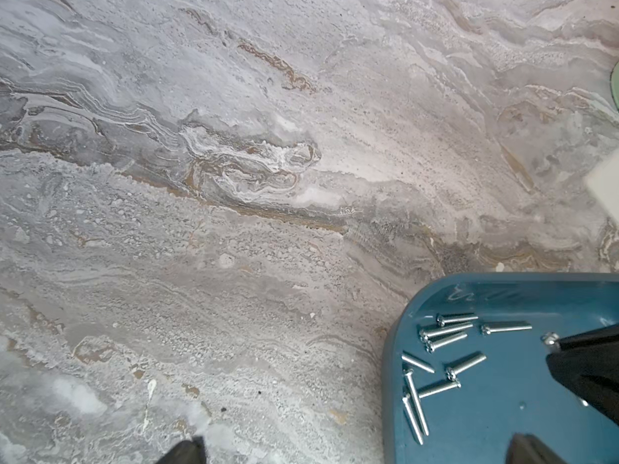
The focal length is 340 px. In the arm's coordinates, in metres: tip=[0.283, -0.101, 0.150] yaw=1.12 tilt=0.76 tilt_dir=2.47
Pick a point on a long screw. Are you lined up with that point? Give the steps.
Long screw: at (419, 410)
Where the gripper would land, going straight down: (314, 396)
Gap right in the picture ≈ 0.072 m
Gap up in the picture ≈ -0.011 m
Picture right, in the arm's axes = (cos(yaw), sin(yaw)) = (cos(1.12), sin(1.12)) = (0.436, 0.900)
Picture up, in the arm's axes = (-sin(yaw), cos(yaw)) = (-0.900, 0.436)
Move = gap right * picture right + gap up * picture up = 0.072 * (0.436, 0.900) + (-0.011) * (-0.900, 0.436) = (0.041, 0.060) m
Target = tip + move = (0.283, -0.101) + (0.041, 0.060) = (0.324, -0.041) m
Distance to move = sqrt(0.041^2 + 0.060^2) = 0.073 m
Lined up (within 0.02 m)? 0.073 >= 0.02, so no
